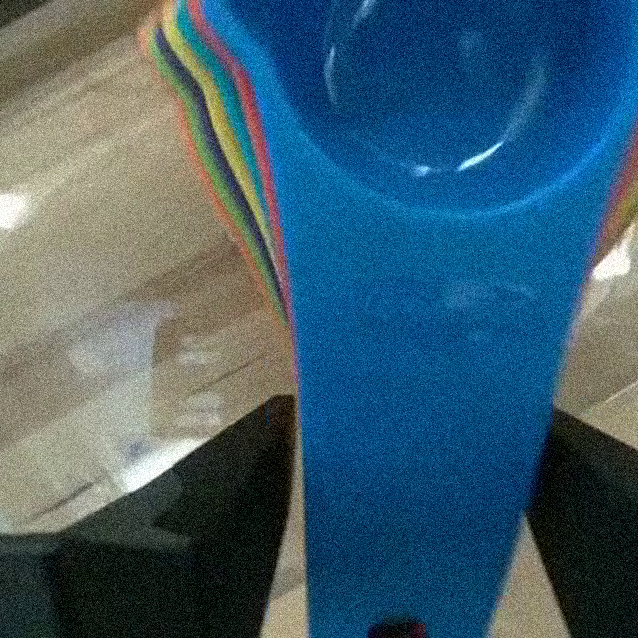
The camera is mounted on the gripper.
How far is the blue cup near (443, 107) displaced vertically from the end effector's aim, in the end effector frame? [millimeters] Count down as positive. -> -56
